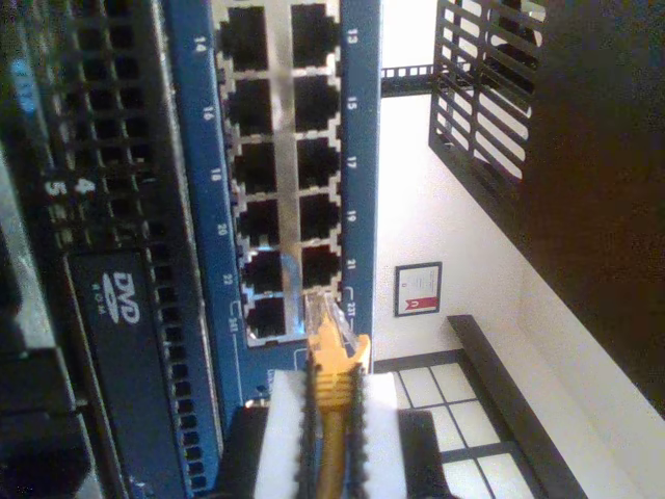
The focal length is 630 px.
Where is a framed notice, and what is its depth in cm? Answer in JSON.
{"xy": [417, 281], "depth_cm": 347.8}
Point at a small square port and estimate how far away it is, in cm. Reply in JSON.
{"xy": [317, 99], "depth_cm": 13.8}
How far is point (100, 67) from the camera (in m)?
0.12
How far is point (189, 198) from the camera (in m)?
0.14
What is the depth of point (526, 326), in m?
3.65
